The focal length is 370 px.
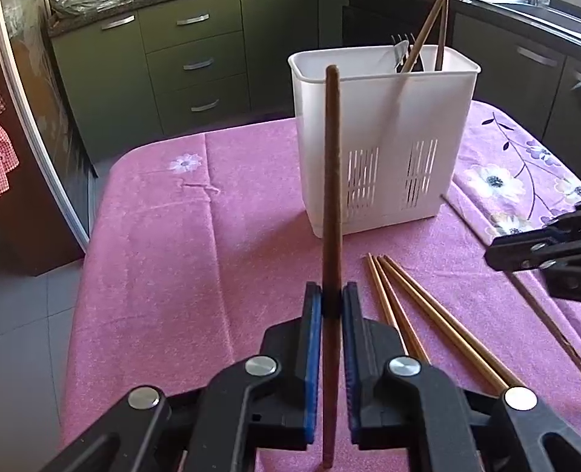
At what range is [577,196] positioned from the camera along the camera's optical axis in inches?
13.79

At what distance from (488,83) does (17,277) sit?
6.159 ft

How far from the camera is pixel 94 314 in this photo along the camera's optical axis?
0.295 metres

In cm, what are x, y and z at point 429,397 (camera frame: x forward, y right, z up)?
(6.9, 2.8, -3.5)

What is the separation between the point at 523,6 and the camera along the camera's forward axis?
0.922m

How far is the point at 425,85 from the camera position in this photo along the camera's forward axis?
0.778 feet

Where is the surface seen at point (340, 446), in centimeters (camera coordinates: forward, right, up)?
(21.2, 2.9, -13.7)

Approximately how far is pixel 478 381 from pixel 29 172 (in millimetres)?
1238

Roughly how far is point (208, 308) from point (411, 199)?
19.9cm

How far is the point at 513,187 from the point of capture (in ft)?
1.214

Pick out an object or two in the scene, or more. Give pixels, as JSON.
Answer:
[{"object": "dark stick", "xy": [331, 182]}]

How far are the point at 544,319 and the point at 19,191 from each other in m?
1.338

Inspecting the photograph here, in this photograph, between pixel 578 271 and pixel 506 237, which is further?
pixel 506 237

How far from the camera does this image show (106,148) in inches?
63.89

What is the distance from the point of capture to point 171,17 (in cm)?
134.7

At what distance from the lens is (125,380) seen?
0.252 metres

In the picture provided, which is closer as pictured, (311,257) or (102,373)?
(102,373)

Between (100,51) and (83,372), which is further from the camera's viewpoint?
(100,51)
